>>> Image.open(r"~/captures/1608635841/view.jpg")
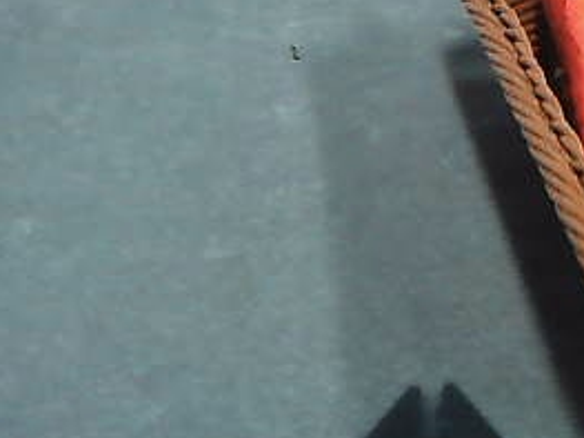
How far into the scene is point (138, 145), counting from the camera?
about 421 mm
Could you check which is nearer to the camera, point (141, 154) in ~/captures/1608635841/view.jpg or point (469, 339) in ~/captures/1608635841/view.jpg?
point (469, 339) in ~/captures/1608635841/view.jpg
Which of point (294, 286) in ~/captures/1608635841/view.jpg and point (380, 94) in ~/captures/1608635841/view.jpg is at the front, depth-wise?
point (294, 286) in ~/captures/1608635841/view.jpg
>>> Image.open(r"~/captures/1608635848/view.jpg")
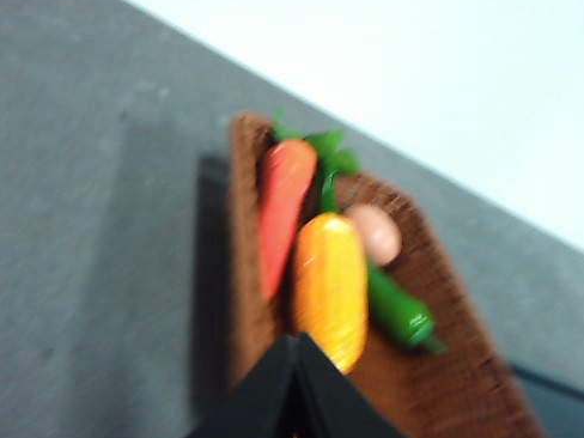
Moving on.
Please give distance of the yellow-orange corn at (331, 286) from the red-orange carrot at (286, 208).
about 78 mm
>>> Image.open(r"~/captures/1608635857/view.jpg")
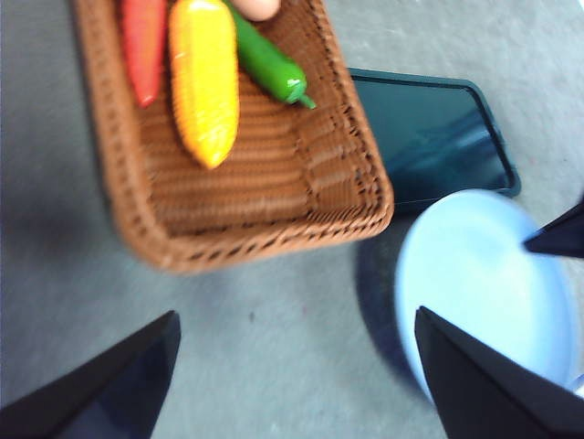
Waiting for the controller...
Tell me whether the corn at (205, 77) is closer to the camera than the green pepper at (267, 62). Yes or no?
yes
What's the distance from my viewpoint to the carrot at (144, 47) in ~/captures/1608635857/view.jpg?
about 296 mm
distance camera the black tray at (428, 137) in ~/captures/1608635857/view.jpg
about 471 mm
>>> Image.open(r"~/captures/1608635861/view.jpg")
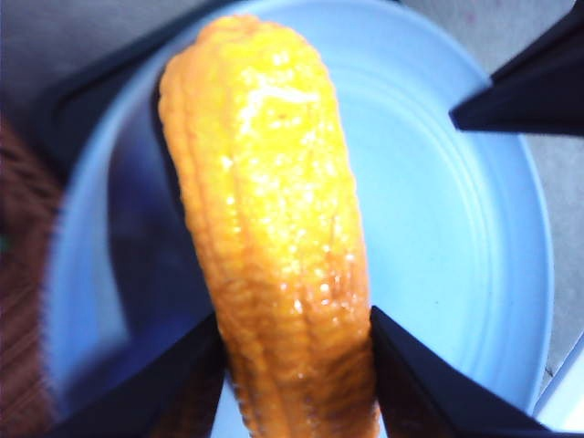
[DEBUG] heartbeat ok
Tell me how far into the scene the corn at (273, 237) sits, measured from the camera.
about 88 mm
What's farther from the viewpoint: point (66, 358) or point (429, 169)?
point (429, 169)
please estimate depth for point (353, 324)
about 97 mm
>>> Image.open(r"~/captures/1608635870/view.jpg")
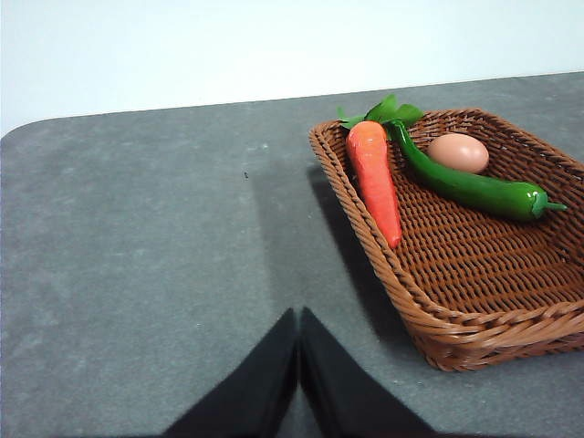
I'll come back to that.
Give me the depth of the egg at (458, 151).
about 404 mm
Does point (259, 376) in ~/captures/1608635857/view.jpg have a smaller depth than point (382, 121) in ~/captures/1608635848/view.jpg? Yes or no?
yes
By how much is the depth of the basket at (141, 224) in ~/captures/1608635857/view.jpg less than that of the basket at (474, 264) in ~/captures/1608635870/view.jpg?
91 mm
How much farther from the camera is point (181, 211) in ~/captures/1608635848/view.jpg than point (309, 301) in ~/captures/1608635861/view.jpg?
312 mm
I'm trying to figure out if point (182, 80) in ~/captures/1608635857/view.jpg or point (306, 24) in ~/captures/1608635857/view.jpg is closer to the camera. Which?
point (182, 80) in ~/captures/1608635857/view.jpg
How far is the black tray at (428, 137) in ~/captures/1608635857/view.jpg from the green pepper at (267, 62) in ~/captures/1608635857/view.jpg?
about 219 mm
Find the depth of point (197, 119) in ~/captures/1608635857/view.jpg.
about 282 mm
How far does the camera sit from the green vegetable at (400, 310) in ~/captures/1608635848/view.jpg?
about 384 mm
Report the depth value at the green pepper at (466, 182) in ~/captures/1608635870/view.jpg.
about 371 mm
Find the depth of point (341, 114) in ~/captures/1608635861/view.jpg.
about 178 mm
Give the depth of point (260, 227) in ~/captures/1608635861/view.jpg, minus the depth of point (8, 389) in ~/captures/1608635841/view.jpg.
-225 mm
